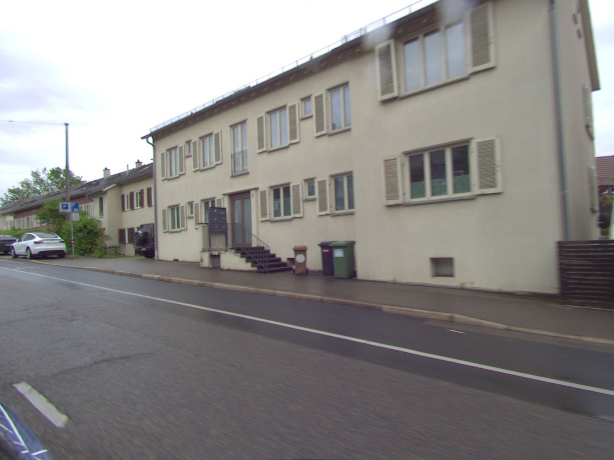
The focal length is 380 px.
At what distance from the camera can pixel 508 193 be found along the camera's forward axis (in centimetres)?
801

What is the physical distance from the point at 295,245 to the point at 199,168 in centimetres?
685

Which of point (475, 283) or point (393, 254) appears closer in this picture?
point (475, 283)

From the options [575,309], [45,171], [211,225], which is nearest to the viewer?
[575,309]

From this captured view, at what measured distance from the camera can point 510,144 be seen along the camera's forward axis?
7999 mm

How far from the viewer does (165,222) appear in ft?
64.2

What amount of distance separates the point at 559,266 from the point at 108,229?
109ft

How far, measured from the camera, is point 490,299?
8058 mm

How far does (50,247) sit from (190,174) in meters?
11.9

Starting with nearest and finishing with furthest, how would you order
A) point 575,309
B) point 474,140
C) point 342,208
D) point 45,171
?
point 575,309
point 474,140
point 342,208
point 45,171

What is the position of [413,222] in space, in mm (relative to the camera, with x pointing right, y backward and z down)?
(2634, -9444, -171)

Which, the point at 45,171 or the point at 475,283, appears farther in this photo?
the point at 45,171

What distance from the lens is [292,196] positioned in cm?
1370

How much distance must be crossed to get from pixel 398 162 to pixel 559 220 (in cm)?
370

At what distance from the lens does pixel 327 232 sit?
12765 millimetres

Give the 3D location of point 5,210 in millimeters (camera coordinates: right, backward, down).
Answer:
(-43535, -55943, -2704)

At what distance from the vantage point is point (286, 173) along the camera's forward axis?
14.0 m

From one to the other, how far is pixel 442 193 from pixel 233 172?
31.5 feet

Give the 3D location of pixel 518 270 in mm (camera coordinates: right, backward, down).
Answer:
(4388, -7904, 807)

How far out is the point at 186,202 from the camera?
724 inches

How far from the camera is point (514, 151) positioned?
7940 mm

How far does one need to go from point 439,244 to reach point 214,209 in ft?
40.0

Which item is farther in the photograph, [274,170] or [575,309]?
[274,170]
